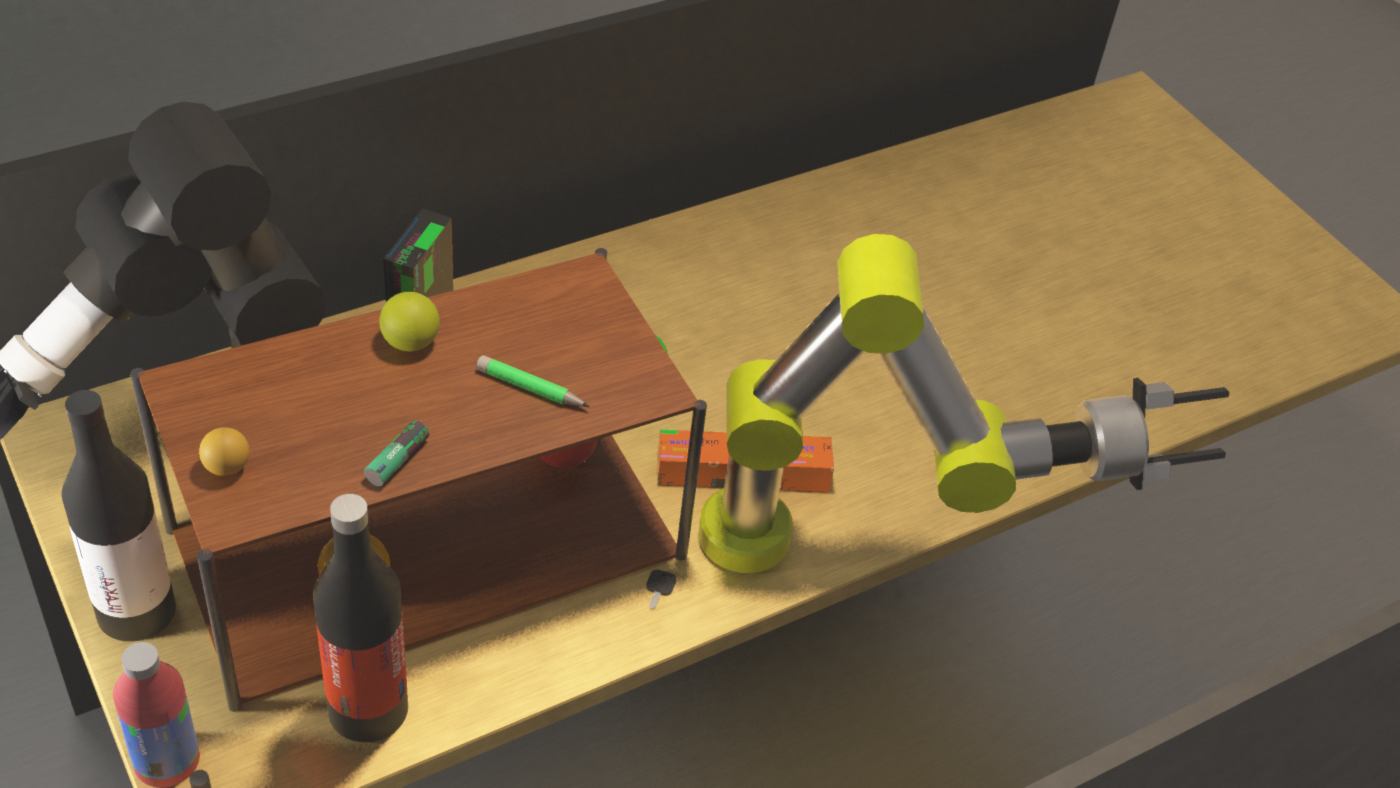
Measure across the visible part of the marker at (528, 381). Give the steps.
Actual size ≈ 11.8 cm
Edges: (477, 361), (589, 406)
Apparent size = sqrt((589 - 477)^2 + (406 - 361)^2) = 121 px
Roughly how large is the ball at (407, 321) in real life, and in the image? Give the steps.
Actual size ≈ 5.5 cm
Edges: (380, 321), (439, 321)
Apparent size = 439 - 380 = 59 px
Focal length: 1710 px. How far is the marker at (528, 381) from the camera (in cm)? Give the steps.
Depth = focal length * actual size / apparent size = 1710 * 11.8 / 121 = 166.8 cm
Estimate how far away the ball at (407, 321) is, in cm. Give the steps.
Depth = focal length * actual size / apparent size = 1710 * 5.5 / 59 = 159.4 cm
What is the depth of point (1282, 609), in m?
2.72
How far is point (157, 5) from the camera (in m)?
3.57
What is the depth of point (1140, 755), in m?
1.51
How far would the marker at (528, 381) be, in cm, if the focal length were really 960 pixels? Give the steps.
Depth = focal length * actual size / apparent size = 960 * 11.8 / 121 = 93.6 cm
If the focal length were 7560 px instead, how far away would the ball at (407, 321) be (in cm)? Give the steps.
Depth = focal length * actual size / apparent size = 7560 * 5.5 / 59 = 704.7 cm
